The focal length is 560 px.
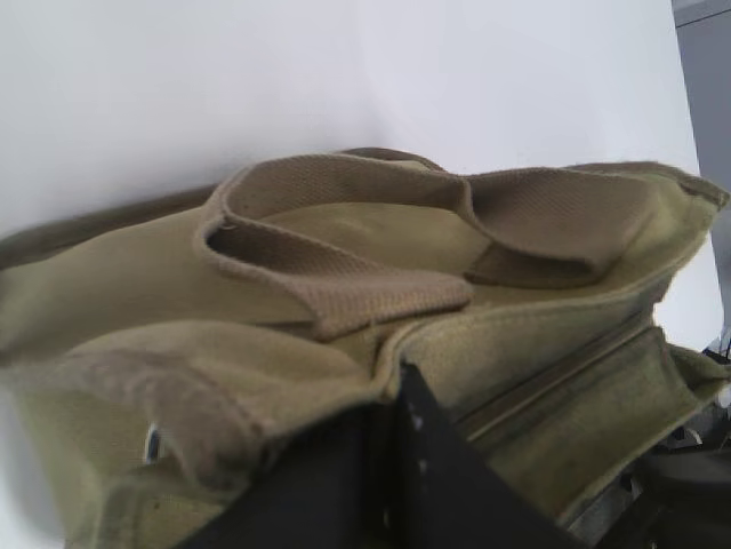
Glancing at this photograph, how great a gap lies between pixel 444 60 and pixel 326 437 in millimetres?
351

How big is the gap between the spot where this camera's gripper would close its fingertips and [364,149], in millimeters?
249

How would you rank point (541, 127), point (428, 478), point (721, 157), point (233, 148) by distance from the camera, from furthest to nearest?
1. point (721, 157)
2. point (541, 127)
3. point (233, 148)
4. point (428, 478)

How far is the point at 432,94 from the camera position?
1.257ft

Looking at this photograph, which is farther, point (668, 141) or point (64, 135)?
point (668, 141)

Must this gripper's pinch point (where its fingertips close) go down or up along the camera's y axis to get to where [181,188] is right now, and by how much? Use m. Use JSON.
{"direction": "up", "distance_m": 0.069}

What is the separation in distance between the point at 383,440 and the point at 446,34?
0.35 m

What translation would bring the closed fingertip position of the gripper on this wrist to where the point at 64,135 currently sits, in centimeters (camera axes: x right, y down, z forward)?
(-13.7, -8.9, 13.3)

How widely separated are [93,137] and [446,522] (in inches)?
9.86

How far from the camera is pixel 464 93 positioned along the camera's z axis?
0.40 metres

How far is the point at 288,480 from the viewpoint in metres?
0.07

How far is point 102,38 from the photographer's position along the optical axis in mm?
262

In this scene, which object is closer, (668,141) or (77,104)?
(77,104)

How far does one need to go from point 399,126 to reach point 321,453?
30.7 cm

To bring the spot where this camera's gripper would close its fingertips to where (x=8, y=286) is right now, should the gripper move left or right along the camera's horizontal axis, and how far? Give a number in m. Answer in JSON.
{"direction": "left", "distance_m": 0.146}

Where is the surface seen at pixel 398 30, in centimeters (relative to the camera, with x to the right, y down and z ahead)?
(2.1, -14.6, 36.6)

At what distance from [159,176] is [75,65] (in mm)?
59

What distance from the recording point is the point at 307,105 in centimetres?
32.6

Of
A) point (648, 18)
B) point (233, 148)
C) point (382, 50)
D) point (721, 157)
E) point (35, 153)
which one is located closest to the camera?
point (35, 153)

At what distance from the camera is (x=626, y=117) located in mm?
527

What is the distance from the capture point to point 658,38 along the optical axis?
1.848 ft

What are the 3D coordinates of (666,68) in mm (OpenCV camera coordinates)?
(303, -189, 572)

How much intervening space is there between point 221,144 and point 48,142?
0.08 meters

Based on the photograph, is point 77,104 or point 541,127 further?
point 541,127

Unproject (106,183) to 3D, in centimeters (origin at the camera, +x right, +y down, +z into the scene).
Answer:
(-12.0, -3.4, 26.3)

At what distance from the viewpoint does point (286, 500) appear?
70 millimetres

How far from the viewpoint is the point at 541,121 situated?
1.484ft
